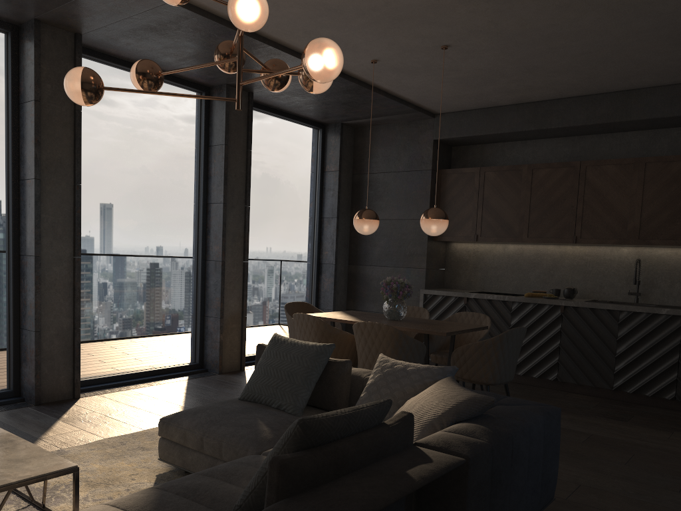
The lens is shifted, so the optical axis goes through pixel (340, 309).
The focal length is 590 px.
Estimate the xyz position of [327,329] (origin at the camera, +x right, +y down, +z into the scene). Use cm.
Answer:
(-10, 16, 465)

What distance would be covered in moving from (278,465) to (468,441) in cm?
91

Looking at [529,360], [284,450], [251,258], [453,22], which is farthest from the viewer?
[251,258]

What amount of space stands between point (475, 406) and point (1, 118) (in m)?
4.28

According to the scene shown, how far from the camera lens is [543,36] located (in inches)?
178

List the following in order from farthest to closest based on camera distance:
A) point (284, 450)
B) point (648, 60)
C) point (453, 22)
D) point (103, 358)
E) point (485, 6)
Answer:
point (103, 358) > point (648, 60) > point (453, 22) > point (485, 6) > point (284, 450)

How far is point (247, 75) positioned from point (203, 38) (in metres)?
0.97

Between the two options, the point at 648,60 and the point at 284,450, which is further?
the point at 648,60

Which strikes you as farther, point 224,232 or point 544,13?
point 224,232

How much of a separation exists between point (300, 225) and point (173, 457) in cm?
459

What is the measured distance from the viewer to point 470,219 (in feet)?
22.9

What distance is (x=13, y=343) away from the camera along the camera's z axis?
4.81 meters

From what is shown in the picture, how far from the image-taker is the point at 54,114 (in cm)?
468

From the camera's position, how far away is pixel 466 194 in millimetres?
6989

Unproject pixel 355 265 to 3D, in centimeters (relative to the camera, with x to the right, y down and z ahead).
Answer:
(20, -58, 786)

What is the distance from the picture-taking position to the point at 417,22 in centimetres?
434

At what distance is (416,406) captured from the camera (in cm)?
289

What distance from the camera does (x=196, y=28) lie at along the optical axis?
4.54 meters

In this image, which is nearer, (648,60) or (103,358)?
(648,60)

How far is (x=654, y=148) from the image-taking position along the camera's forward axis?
6.06 meters

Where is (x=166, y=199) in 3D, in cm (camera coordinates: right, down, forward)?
(-174, -110, 589)

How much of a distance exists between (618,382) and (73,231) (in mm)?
5265

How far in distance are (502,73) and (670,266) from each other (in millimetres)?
2632
